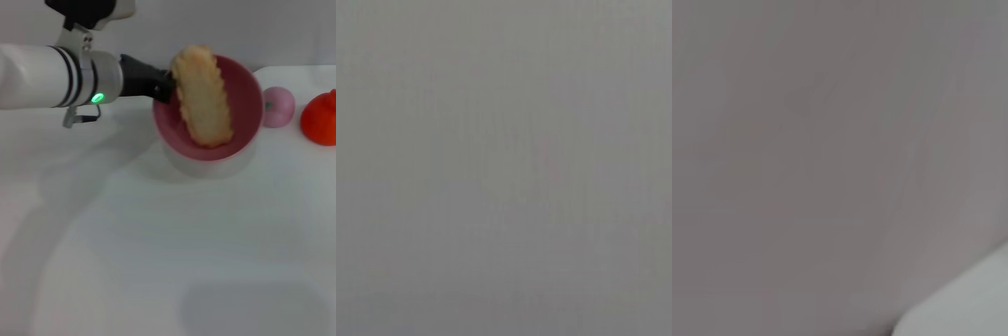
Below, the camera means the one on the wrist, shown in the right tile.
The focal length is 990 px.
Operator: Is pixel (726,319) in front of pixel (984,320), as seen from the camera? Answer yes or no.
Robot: yes
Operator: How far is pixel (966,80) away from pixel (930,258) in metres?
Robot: 0.085 meters
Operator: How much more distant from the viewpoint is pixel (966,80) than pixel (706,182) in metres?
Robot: 0.091 meters
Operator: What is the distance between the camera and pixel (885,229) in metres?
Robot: 0.408 meters
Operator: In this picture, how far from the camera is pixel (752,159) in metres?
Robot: 0.329 meters
